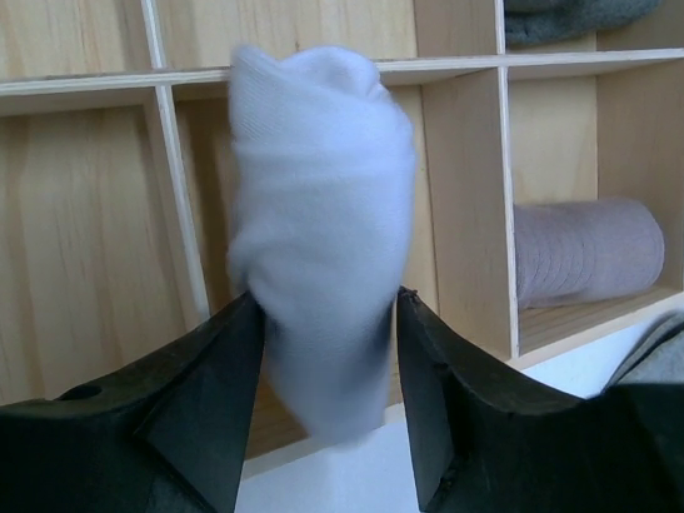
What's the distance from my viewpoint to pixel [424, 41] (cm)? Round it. 19 cm.
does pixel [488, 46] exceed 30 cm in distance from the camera No.
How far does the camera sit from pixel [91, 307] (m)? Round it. 0.16 m.
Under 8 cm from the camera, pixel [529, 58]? No.
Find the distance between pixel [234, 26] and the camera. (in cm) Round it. 17 cm.
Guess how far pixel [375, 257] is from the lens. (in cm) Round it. 12 cm.
